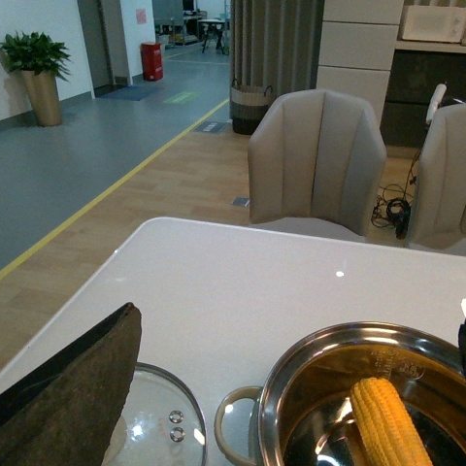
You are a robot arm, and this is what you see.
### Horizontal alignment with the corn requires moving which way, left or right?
Right.

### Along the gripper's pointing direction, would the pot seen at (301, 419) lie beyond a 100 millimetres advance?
Yes.

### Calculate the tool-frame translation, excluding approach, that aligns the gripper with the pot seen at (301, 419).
Right by 30 millimetres / down by 279 millimetres.

